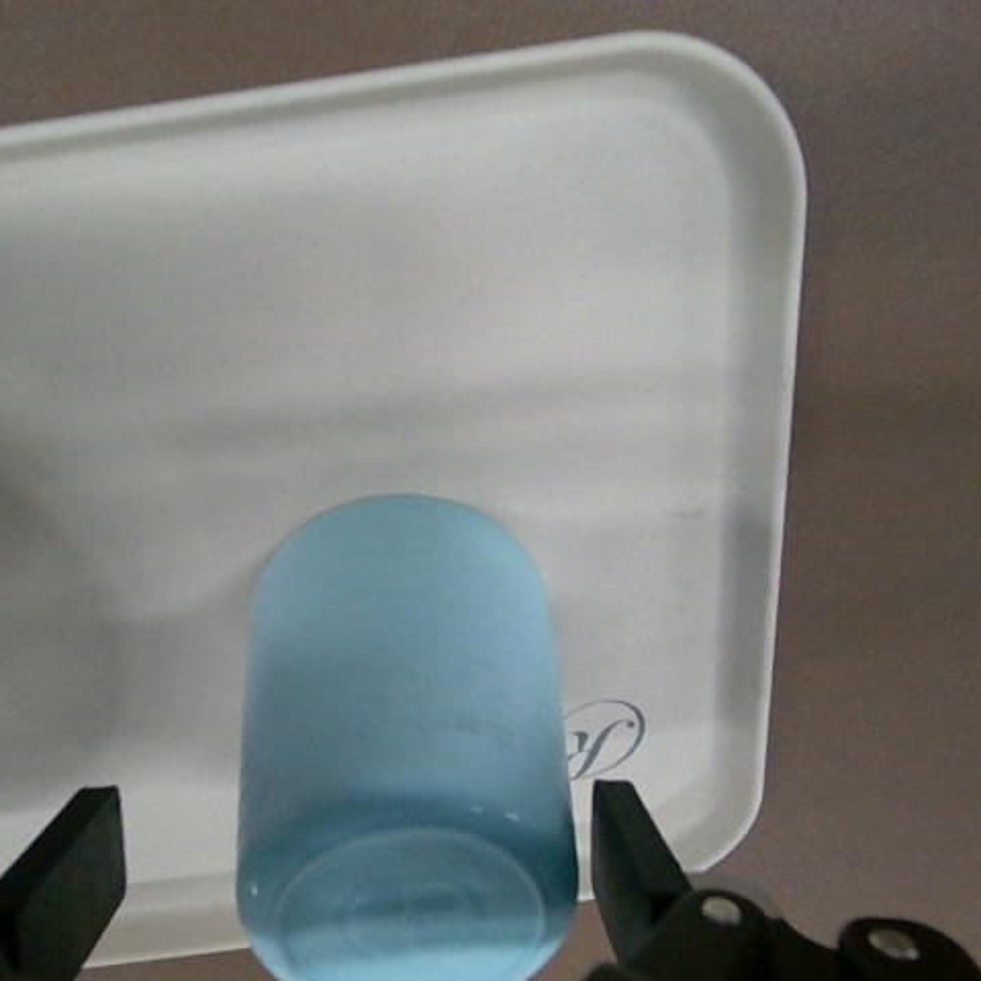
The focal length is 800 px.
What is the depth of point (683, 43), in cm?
14.6
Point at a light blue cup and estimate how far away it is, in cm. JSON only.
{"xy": [405, 716], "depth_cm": 12.7}
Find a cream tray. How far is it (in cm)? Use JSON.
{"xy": [366, 268], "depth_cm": 16.2}
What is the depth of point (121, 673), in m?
0.201
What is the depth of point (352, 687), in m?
0.134
